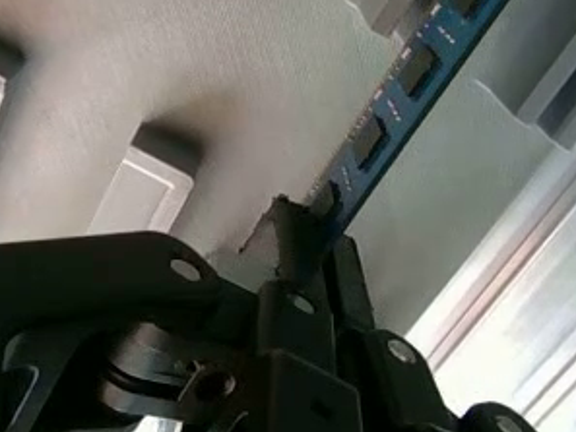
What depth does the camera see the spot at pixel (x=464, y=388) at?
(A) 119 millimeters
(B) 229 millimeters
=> (B)
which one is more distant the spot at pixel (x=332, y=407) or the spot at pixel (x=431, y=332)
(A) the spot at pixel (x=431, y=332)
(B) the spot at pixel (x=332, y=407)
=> (A)
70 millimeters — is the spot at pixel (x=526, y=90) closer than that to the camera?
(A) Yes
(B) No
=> (B)
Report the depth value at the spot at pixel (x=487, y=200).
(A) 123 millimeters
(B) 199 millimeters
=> (B)
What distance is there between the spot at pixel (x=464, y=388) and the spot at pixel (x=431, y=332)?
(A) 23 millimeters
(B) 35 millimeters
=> (A)
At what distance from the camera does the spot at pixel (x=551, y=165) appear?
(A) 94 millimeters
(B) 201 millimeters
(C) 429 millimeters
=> (B)
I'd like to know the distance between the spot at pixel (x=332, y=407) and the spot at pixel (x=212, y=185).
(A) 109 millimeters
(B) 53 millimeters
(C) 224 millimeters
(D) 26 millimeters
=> (A)
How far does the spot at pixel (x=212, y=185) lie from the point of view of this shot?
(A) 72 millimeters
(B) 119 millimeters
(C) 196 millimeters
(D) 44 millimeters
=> (C)
